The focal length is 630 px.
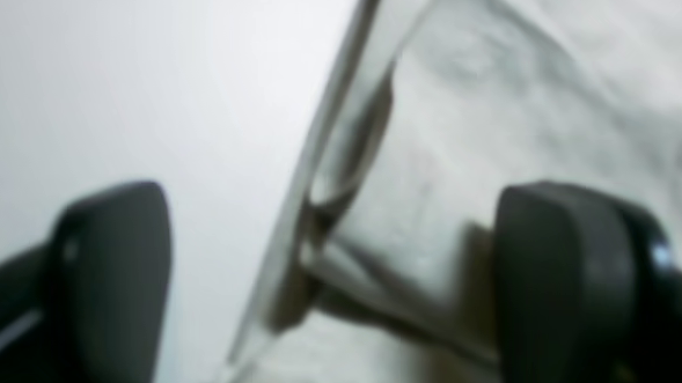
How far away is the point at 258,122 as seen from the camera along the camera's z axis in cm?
13.3

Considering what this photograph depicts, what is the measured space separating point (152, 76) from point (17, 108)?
0.086ft

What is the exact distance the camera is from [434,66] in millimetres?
140

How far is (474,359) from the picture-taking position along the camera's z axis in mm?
108

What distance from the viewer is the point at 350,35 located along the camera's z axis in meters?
0.146

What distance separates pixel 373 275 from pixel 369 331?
0.010 m

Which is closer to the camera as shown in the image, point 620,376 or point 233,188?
point 620,376

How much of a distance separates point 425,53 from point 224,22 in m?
0.044

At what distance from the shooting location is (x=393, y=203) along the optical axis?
0.393ft

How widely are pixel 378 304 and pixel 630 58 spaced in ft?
0.296

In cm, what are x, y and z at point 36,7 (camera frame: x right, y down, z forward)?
(-6.1, -3.6, 13.0)

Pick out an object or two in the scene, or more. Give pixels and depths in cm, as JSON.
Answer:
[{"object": "t-shirt", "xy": [629, 142], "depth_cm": 15.1}]

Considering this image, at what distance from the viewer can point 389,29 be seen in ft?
0.466

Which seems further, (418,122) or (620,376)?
(418,122)

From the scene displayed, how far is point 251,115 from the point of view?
13.3cm

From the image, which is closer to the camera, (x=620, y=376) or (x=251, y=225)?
(x=620, y=376)

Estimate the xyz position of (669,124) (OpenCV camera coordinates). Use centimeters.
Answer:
(7.8, -1.6, 15.3)

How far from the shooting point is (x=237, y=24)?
0.455ft
